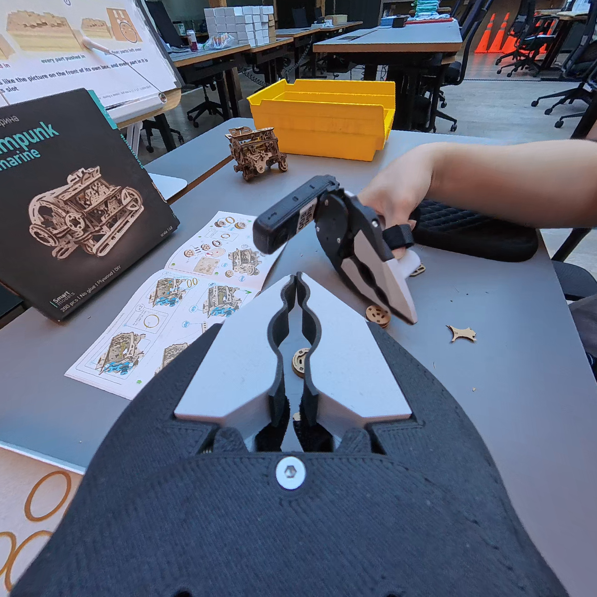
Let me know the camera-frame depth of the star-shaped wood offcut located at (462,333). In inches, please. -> 10.0
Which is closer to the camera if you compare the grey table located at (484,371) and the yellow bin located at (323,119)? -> grey table
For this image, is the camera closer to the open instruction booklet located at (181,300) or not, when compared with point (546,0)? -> Yes
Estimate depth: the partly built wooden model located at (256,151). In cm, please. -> 47.3
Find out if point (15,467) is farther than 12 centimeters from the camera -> Yes
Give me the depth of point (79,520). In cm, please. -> 4.7
